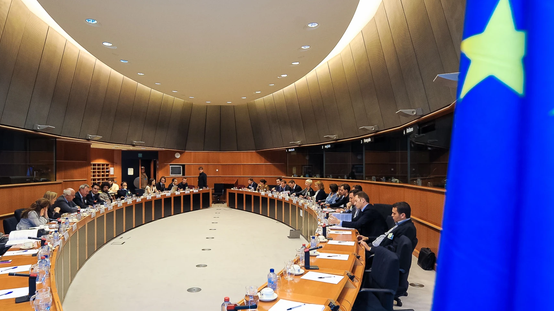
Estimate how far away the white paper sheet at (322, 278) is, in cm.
346.7
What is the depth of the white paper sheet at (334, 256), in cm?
429.7
